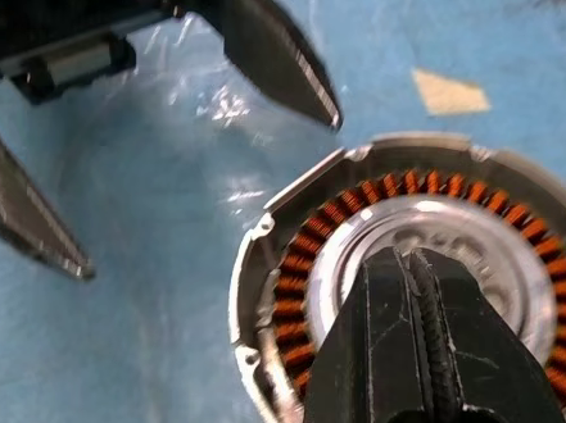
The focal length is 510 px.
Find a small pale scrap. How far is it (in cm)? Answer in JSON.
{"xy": [448, 98], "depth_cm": 20.1}
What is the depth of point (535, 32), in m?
0.22
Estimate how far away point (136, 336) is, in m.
0.15
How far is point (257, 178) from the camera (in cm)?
18.0
